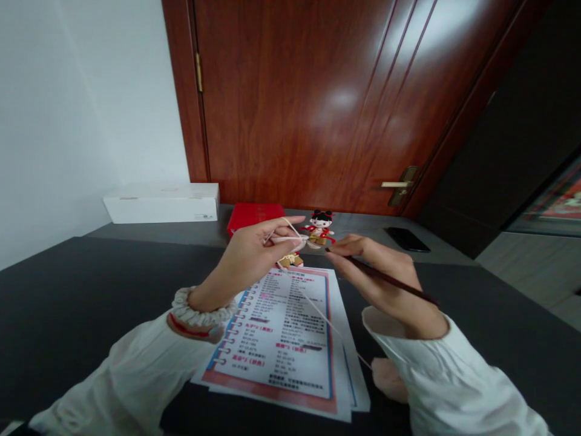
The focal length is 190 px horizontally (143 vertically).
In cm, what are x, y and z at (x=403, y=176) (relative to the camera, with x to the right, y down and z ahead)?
(47.8, -23.7, 85.0)

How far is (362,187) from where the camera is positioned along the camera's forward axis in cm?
89.3

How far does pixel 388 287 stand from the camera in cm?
17.1

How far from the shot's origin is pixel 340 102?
26.82 inches

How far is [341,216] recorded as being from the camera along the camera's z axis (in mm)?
943

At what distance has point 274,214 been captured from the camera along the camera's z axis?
68.1 centimetres

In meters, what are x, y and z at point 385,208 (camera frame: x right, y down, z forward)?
(0.456, -0.059, 0.967)

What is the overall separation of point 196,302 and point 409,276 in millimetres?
187

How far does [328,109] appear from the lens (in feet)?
2.298

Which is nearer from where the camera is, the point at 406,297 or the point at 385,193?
the point at 406,297

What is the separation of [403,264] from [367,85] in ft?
2.741

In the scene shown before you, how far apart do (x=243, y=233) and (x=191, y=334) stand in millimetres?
138

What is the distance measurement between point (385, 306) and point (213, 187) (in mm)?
760

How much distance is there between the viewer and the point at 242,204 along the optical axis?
0.666 metres

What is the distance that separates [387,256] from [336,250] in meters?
0.043

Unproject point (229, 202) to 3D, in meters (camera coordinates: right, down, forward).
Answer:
(-0.304, -0.100, 0.934)

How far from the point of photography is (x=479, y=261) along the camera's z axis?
684mm

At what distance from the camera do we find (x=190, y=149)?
29.63 inches

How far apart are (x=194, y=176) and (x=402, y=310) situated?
2.980ft
